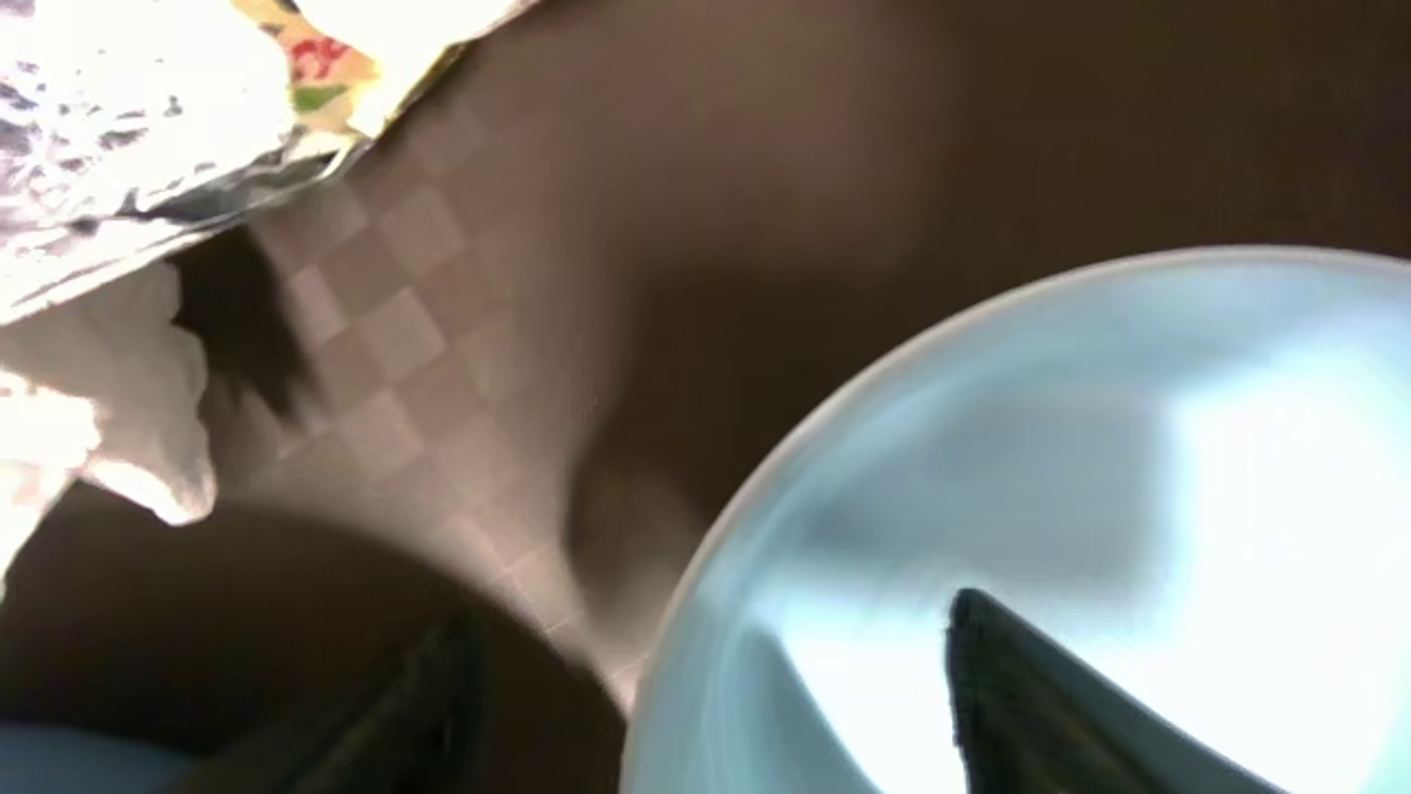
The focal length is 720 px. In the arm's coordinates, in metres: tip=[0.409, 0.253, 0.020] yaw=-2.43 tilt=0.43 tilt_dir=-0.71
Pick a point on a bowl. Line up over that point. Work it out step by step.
Bowl: at (1118, 453)
Spot straight below the gripper: (710, 597)
Offset right in the picture ≈ 0.064 m
Offset up in the picture ≈ 0.027 m
Picture right, in the arm's axes = (cos(yaw), sin(yaw)) = (cos(-2.43), sin(-2.43)) = (-0.757, -0.653)
Picture up, in the arm's axes = (-sin(yaw), cos(yaw)) = (0.653, -0.757)
Move = offset right · picture right + offset up · picture up = 0.064 · (-0.757, -0.653) + 0.027 · (0.653, -0.757) = (-0.031, -0.062) m
Goal = tip + move = (0.409, 0.253) + (-0.031, -0.062) = (0.378, 0.191) m
Length of the move = √((-0.031)² + (-0.062)²) = 0.069 m
Lined up before moving (within 0.02 m)? 0.069 ≥ 0.02, so no
